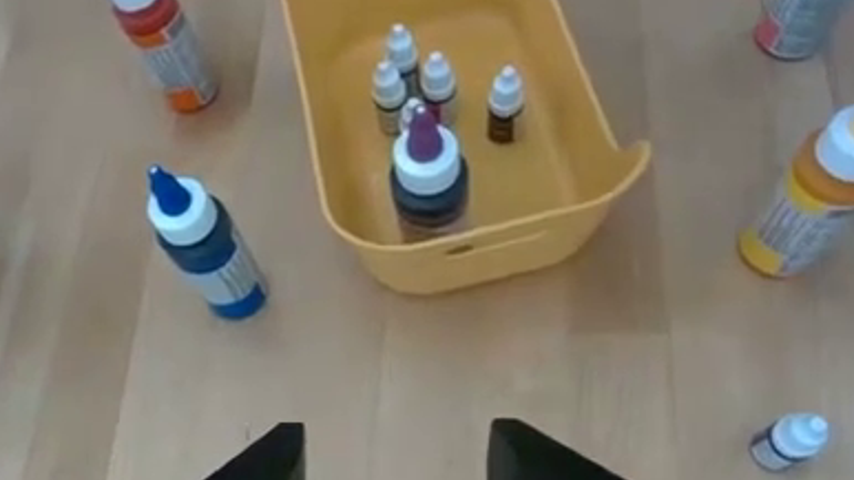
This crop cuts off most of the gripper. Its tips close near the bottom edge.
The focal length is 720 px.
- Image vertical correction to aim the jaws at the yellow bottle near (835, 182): Up
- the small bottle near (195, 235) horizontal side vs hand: Left
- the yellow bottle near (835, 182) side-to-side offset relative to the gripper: 0.19 m to the right
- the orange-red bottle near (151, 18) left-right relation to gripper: Left
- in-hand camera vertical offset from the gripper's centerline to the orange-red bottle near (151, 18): 0.08 m up
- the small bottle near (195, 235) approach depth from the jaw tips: 0.22 m
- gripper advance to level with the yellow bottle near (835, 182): 0.19 m
